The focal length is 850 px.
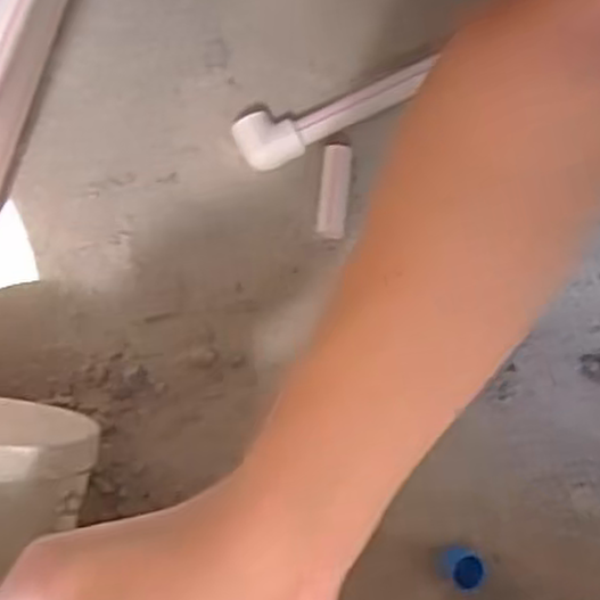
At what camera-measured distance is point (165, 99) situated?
0.632 m

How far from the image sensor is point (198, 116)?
634mm

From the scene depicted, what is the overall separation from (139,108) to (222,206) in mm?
96

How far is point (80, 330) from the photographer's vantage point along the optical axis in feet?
1.997

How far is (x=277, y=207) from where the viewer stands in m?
0.624

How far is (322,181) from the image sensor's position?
62.1 centimetres

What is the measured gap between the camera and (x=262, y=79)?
0.636 meters

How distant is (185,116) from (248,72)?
59mm

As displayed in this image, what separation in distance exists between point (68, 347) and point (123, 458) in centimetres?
8.5

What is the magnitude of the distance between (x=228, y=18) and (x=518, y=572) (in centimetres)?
44.7

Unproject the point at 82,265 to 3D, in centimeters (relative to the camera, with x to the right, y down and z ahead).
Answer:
(-15.3, -2.6, 61.1)

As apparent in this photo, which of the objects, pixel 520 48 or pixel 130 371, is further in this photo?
pixel 130 371

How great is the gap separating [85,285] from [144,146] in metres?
0.109

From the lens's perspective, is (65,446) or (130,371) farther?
(130,371)

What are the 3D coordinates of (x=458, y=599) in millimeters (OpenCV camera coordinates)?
(105, 194, 587)

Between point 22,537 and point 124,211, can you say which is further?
point 124,211

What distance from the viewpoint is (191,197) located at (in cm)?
62.9

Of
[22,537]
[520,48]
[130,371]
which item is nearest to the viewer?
[520,48]

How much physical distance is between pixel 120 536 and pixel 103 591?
18 millimetres

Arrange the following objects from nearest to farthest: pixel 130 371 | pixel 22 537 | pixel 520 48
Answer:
pixel 520 48
pixel 22 537
pixel 130 371

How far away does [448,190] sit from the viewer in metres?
0.309

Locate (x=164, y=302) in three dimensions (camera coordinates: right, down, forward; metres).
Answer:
(-0.096, 0.000, 0.615)

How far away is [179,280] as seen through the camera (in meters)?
0.618
